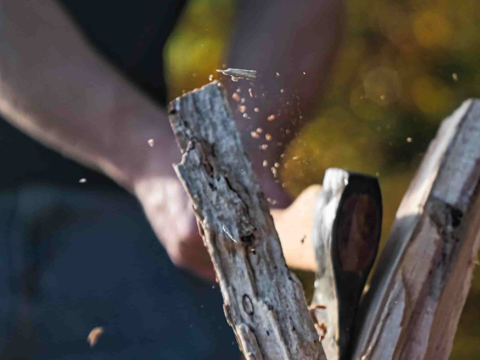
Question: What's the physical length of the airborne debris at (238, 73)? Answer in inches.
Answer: 1.4

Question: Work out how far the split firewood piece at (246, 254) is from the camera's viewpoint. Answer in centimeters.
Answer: 75.7

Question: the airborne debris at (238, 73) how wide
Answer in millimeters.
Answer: 11

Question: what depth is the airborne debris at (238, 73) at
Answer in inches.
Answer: 30.7

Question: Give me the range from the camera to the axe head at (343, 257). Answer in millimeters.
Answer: 809

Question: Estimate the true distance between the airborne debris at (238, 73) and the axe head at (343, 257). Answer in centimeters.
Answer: 19.1

